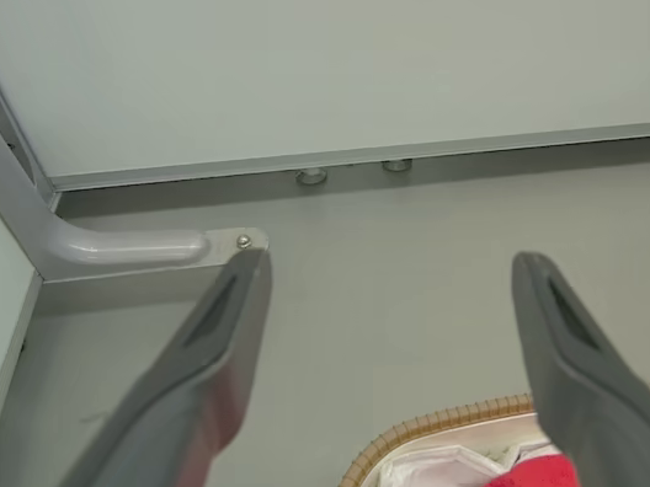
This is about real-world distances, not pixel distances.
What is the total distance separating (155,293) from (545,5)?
1.594 feet

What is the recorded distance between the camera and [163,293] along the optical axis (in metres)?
0.643

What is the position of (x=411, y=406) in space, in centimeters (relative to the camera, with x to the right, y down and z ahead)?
(8.0, 14.6, 53.8)

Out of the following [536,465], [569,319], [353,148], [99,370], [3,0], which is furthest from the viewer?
[353,148]

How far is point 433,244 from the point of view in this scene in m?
0.670

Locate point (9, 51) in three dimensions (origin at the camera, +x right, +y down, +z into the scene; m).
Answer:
(-0.279, -0.172, 0.550)

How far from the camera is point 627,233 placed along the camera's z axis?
0.664 m

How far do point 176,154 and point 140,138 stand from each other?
0.128 ft

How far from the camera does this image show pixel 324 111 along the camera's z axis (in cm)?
62.4

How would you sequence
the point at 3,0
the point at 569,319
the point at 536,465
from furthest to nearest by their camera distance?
1. the point at 3,0
2. the point at 536,465
3. the point at 569,319

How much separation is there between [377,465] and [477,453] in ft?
0.231

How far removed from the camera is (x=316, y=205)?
725 millimetres

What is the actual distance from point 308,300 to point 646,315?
0.345m

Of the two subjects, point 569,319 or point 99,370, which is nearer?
point 569,319

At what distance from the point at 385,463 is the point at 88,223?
1.647ft

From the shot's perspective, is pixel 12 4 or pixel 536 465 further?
pixel 12 4

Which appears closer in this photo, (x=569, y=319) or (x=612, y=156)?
(x=569, y=319)

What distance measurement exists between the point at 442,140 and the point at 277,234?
0.704 ft

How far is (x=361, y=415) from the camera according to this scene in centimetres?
53.6

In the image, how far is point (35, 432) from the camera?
55.0 centimetres

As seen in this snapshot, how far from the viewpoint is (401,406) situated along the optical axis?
0.539m

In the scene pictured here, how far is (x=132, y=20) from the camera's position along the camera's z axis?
21.24 inches

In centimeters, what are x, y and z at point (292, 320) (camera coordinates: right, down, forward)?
(-3.0, 7.7, 61.4)
